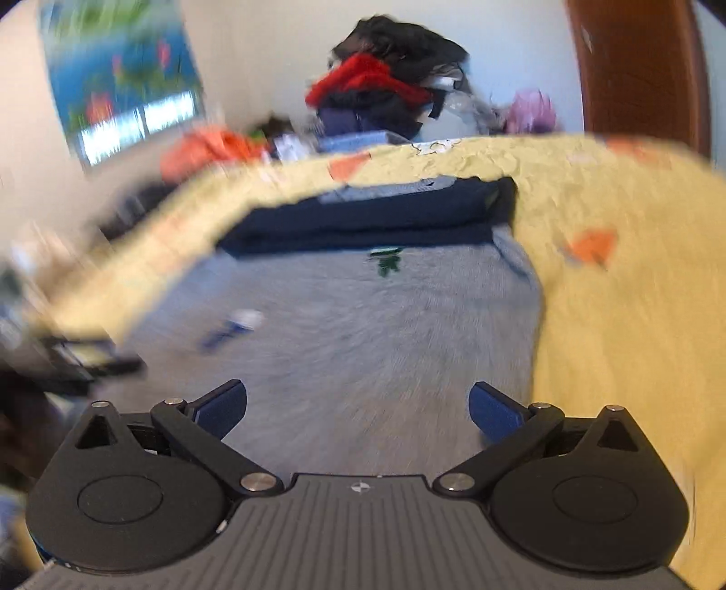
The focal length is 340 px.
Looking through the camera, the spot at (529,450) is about 6.6 cm away.
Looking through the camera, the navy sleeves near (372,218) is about 37.1 cm away.
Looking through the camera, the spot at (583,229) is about 27.4 cm away.
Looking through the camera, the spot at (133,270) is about 52.0 cm away.
